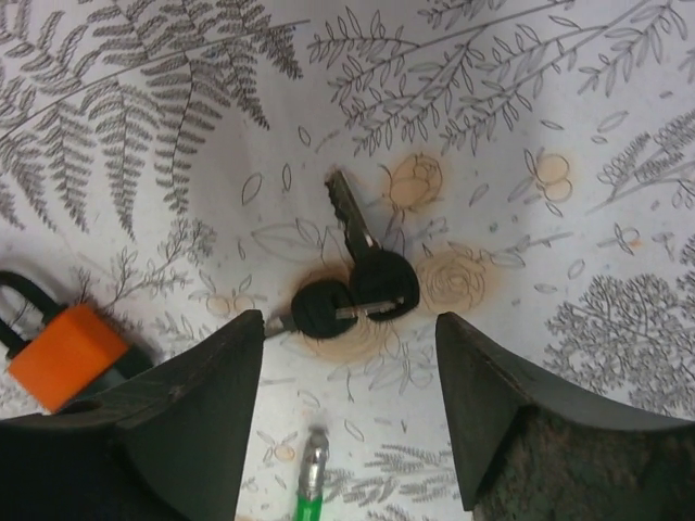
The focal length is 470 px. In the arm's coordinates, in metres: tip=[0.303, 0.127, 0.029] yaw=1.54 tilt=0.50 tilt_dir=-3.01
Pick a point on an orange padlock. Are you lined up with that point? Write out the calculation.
Orange padlock: pixel (58, 363)
Where the gripper would land: (353, 300)
Offset right in the image ≈ -0.110 m
Offset up in the image ≈ -0.025 m
Image right, in the arm's axes = (cos(yaw), sin(yaw)) = (cos(1.54), sin(1.54)) = (0.031, 1.000)
Image up, in the arm's axes = (-sin(yaw), cos(yaw)) = (-1.000, 0.031)
Move = offset right × image right + offset up × image up = -0.110 × (0.031, 1.000) + (-0.025) × (-1.000, 0.031) = (0.022, -0.111) m
New position = tip + move = (0.303, 0.127) + (0.022, -0.111) = (0.325, 0.016) m
Length of the move = √(0.022² + (-0.111)²) = 0.113 m
Lined up (within 0.02 m)? 0.113 ≥ 0.02, so no
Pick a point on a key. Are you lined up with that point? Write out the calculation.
Key: pixel (383, 279)
Where the gripper would land: (353, 300)
Offset right in the image ≈ 0.010 m
Offset up in the image ≈ 0.008 m
Image right, in the arm's axes = (cos(yaw), sin(yaw)) = (cos(1.54), sin(1.54)) = (0.031, 1.000)
Image up, in the arm's axes = (-sin(yaw), cos(yaw)) = (-1.000, 0.031)
Move = offset right × image right + offset up × image up = 0.010 × (0.031, 1.000) + 0.008 × (-1.000, 0.031) = (-0.008, 0.010) m
New position = tip + move = (0.303, 0.127) + (-0.008, 0.010) = (0.295, 0.137) m
Length of the move = √((-0.008)² + 0.010²) = 0.013 m
Lined up (within 0.02 m)? 0.013 < 0.02, so yes
